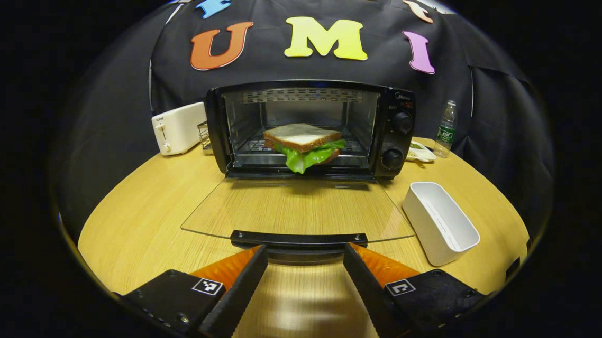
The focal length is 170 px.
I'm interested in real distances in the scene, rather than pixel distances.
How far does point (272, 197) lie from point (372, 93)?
23.9 cm

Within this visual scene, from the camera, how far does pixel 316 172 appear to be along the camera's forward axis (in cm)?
26.8

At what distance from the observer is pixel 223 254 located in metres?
0.158

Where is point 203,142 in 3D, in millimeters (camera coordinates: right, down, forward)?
(-275, -86, 413)

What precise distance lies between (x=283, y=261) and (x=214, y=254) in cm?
8.7

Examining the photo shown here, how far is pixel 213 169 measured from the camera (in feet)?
1.102

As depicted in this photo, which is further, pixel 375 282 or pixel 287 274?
pixel 287 274

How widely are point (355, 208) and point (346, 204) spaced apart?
0.051 ft

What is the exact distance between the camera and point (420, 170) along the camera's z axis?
12.46 inches

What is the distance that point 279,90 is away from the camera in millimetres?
212

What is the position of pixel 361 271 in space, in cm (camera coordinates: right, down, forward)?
(4.1, 8.0, 9.0)

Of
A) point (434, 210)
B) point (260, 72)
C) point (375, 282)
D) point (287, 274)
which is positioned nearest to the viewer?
point (375, 282)

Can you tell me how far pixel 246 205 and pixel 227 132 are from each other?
5.41 inches

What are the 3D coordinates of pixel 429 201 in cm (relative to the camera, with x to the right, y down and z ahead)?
(20.4, 5.6, 20.7)

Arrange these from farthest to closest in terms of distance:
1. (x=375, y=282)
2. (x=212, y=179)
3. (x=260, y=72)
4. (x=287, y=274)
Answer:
(x=260, y=72)
(x=212, y=179)
(x=287, y=274)
(x=375, y=282)

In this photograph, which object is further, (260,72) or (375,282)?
(260,72)

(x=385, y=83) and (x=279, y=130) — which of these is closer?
(x=279, y=130)

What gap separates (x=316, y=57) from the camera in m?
0.490

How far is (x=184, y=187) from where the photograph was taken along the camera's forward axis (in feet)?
0.905

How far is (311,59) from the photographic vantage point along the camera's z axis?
0.494 meters

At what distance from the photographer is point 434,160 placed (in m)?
0.361

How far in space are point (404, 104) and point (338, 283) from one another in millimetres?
271

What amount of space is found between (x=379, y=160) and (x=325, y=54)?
0.528 m
